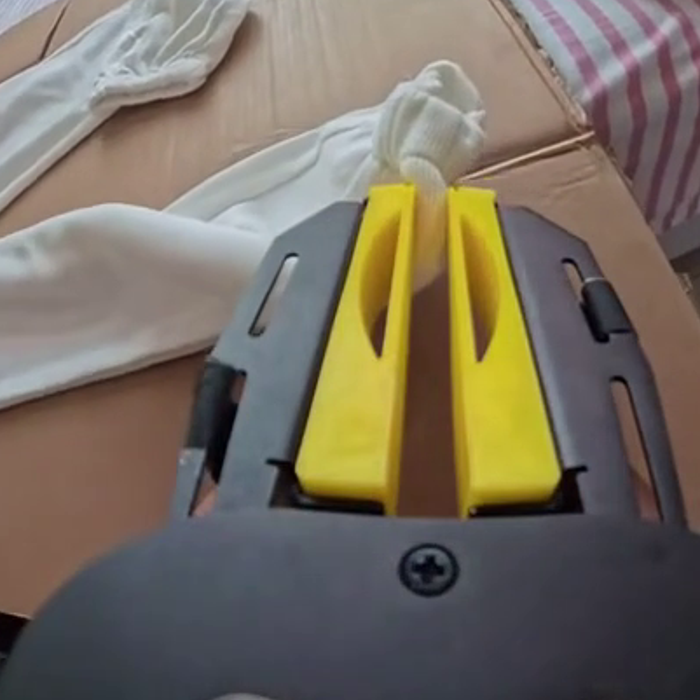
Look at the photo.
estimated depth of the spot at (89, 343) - 39.2 cm
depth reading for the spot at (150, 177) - 44.9 cm
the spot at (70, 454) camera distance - 37.9 cm
